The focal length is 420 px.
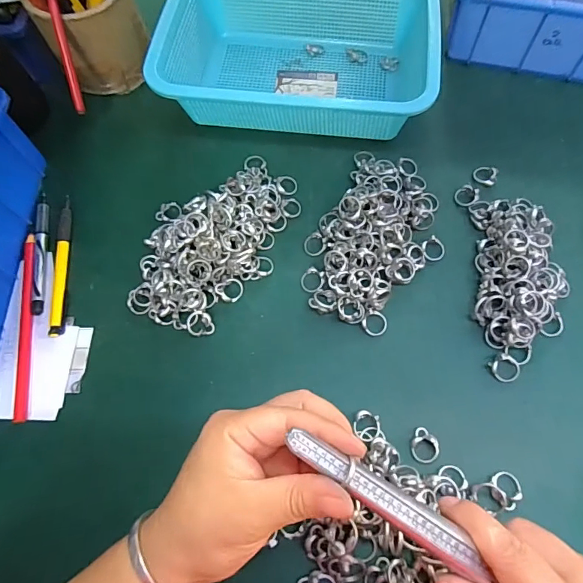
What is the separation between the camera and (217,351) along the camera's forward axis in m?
0.363

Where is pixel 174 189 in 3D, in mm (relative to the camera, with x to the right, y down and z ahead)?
(-116, -103, 427)

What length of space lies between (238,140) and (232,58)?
11.2cm

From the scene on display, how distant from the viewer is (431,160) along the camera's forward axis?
0.423 m

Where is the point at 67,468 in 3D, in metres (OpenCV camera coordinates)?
(-0.168, 0.133, 0.337)

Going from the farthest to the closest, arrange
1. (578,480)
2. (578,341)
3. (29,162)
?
(29,162) → (578,341) → (578,480)

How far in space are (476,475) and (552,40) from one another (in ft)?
1.418

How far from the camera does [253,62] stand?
1.555 feet

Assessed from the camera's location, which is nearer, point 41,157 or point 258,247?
point 258,247

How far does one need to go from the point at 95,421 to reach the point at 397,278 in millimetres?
271

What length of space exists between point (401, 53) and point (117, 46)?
30.1 centimetres

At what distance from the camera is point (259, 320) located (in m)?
0.370

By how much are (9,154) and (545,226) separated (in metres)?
0.479

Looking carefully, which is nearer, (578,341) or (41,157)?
(578,341)

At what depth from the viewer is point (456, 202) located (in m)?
0.401

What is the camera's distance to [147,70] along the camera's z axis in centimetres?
37.9

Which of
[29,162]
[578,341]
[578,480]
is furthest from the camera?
[29,162]

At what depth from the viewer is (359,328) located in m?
0.358

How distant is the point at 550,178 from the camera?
1.334ft

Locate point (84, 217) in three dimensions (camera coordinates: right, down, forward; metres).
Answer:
(-0.197, -0.071, 0.413)

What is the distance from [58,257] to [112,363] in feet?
0.375

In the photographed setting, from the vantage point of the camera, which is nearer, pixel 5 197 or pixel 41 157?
pixel 5 197

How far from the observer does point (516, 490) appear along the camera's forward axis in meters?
0.304
